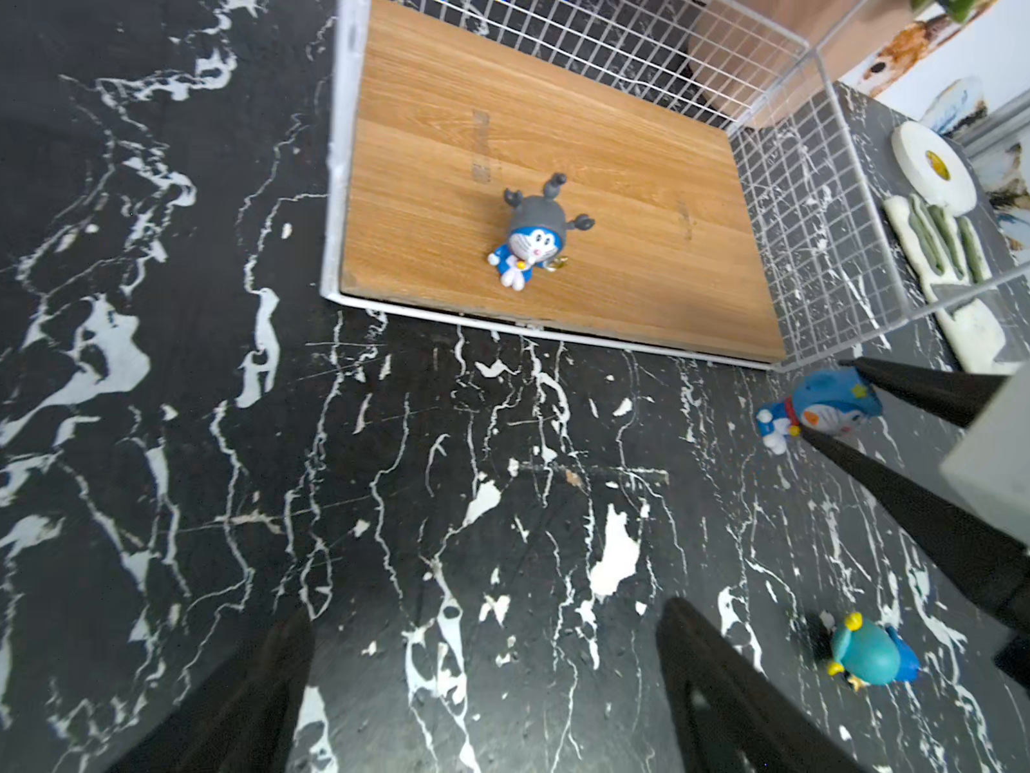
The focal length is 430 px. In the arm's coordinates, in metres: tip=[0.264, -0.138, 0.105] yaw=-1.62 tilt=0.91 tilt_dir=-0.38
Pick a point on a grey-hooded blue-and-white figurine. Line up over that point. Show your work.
Grey-hooded blue-and-white figurine: pixel (532, 245)
Spot straight below the gripper: (400, 594)
Offset right in the image ≈ 0.041 m
Offset up in the image ≈ 0.138 m
Image right, in the arm's axes = (cos(yaw), sin(yaw)) = (cos(-1.62), sin(-1.62)) = (-0.049, -0.999)
Image up, in the arm's axes = (-sin(yaw), cos(yaw)) = (0.999, -0.049)
Move = offset right × image right + offset up × image up = 0.041 × (-0.049, -0.999) + 0.138 × (0.999, -0.049) = (0.136, -0.048) m
Target = tip + move = (0.264, -0.138) + (0.136, -0.048) = (0.400, -0.186) m
Length of the move = √(0.136² + (-0.048)²) = 0.144 m
Lined up to begin with (within 0.02 m)? 0.144 ≥ 0.02, so no
